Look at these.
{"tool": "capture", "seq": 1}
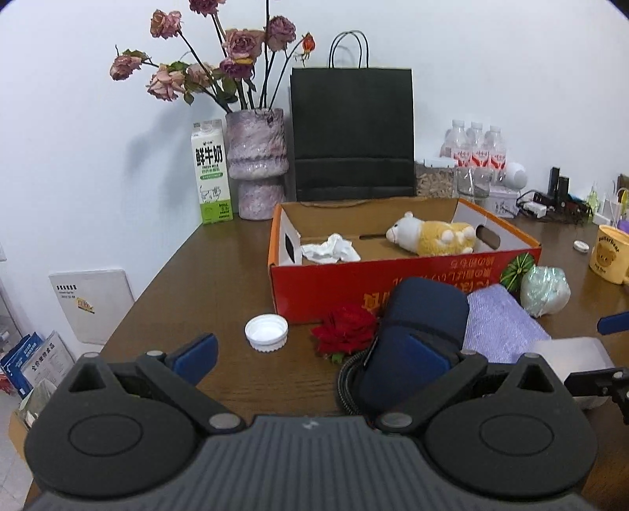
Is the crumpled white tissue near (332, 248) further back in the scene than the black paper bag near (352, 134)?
nope
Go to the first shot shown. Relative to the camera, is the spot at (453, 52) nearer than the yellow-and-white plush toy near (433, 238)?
nope
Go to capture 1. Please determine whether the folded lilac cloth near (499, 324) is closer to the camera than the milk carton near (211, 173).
yep
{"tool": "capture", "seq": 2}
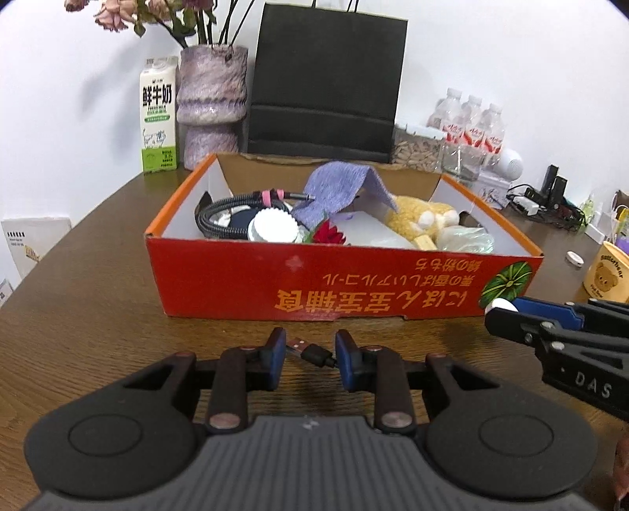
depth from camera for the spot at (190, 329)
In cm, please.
20.0 cm
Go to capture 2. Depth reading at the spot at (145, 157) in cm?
48.4 cm
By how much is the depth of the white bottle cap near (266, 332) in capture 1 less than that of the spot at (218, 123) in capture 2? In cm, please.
18.6 cm
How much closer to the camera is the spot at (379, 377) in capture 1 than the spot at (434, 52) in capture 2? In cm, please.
29.5 cm
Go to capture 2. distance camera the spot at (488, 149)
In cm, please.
55.3 cm
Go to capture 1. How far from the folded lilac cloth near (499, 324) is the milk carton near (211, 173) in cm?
59.9 cm
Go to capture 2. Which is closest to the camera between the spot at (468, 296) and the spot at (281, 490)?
the spot at (281, 490)
